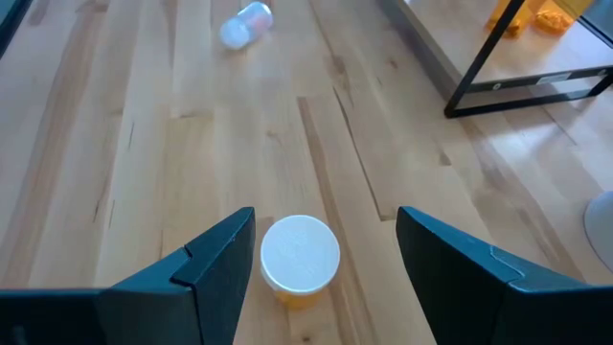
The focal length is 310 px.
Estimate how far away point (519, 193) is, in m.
0.279
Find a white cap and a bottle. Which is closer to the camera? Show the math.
White cap: at (301, 250), depth ≈ 17.3 cm
Bottle: at (245, 27), depth ≈ 36.2 cm
Depths: 17.3 < 36.2
Closer to the camera: white cap
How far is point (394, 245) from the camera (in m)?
0.245
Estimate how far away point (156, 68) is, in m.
0.349
